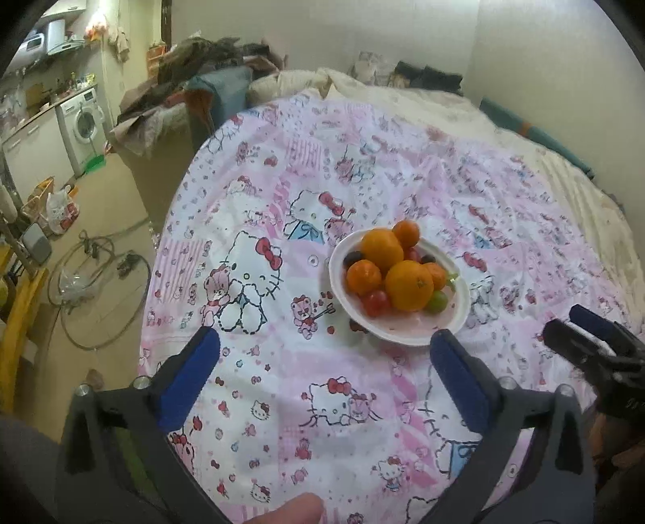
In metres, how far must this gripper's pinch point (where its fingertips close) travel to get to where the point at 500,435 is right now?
0.103

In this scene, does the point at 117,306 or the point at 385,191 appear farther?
the point at 117,306

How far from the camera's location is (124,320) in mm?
705

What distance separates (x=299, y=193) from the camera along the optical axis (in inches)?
16.85

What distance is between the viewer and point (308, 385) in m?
0.221

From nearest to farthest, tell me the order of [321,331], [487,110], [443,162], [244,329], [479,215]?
[244,329], [321,331], [479,215], [443,162], [487,110]

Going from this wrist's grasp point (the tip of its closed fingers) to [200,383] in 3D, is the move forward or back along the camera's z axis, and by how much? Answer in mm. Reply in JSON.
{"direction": "back", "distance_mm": 49}

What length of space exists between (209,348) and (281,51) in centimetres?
148.2

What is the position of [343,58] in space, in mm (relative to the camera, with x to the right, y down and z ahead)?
(114, -1180, 1110)

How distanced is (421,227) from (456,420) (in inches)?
12.40

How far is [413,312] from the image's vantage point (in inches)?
11.80

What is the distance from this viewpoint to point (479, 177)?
56.0cm

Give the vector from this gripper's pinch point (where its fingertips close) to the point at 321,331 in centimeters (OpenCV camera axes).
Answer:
(-0.2, 4.7, 14.1)

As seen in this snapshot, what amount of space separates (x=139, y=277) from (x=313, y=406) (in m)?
1.004

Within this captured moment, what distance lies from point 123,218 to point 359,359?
1493 mm

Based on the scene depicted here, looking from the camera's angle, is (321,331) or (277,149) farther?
(277,149)

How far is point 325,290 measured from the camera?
302 mm

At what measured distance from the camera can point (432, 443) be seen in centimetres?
18.0

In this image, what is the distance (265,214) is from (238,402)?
10.20 inches

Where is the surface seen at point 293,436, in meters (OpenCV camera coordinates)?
(-0.027, 0.160, 0.182)

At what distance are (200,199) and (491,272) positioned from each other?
50.2 cm

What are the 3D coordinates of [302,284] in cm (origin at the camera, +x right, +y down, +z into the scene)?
(-2.6, 3.1, 30.1)

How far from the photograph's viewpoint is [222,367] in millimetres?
209

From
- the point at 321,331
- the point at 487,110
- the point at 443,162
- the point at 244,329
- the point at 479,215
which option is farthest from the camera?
the point at 487,110

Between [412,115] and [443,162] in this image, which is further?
[412,115]

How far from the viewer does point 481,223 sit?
1.425ft

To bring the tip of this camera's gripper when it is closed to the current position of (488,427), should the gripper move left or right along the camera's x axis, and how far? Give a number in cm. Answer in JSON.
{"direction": "right", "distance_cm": 5.0}
